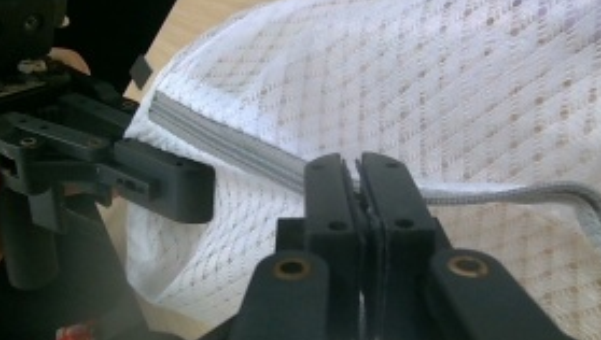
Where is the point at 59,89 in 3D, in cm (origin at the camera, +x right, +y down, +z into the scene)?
(-9.6, -3.2, 18.8)

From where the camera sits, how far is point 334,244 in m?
0.075

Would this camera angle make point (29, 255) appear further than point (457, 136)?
Yes

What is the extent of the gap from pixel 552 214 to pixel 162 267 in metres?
0.125

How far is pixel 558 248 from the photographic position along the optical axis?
0.127 metres

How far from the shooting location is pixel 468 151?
0.139 metres

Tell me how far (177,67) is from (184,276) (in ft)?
0.232

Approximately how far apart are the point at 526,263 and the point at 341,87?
0.075m

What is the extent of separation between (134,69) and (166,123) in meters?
0.314

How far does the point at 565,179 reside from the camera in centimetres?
12.2

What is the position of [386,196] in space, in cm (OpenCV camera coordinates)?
(1.6, 0.5, 8.4)

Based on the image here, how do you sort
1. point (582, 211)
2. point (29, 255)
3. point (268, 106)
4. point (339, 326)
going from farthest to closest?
point (29, 255)
point (268, 106)
point (582, 211)
point (339, 326)

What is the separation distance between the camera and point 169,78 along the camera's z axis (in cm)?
15.1

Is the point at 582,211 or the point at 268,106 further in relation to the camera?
the point at 268,106

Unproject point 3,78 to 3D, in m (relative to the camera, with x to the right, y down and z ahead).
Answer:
(-0.113, -0.035, 0.179)

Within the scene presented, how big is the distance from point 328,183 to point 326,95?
6.3 centimetres

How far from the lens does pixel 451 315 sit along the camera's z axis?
0.198ft

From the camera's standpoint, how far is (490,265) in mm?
68

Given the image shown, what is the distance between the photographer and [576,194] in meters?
0.118

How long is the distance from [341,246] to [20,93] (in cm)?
14.9

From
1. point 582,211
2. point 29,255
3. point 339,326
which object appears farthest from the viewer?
point 29,255

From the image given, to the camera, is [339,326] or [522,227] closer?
[339,326]

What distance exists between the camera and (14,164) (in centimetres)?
14.7
